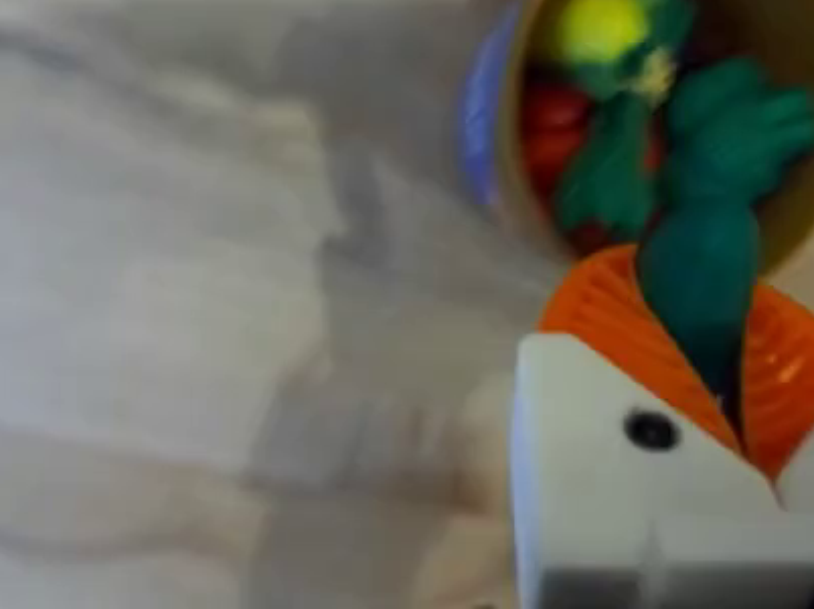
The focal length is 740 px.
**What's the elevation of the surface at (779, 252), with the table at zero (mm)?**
93

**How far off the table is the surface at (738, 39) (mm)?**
55

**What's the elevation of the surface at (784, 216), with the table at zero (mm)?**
85

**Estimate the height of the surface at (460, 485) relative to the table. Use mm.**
0

